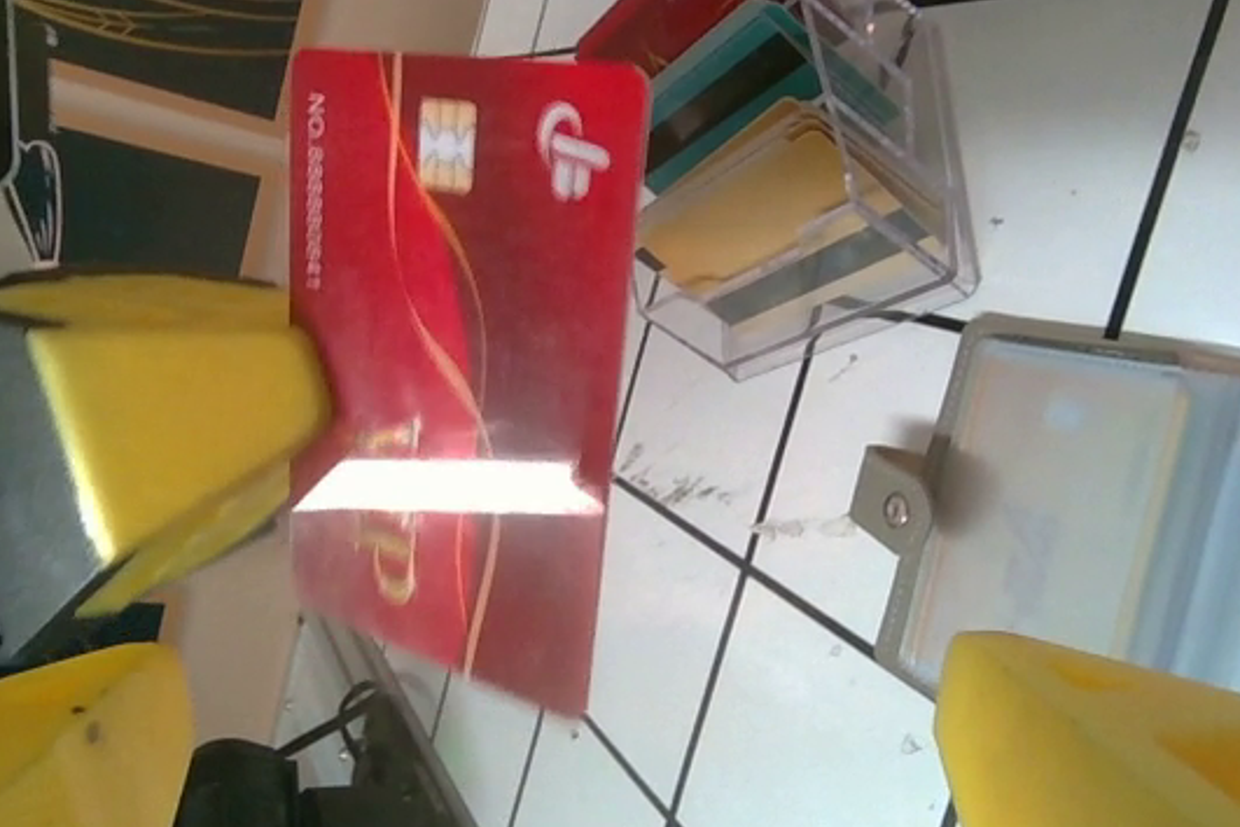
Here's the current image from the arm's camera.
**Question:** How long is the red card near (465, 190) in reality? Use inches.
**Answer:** ~3.2 inches.

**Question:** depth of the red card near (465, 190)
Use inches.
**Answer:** ~4.6 inches.

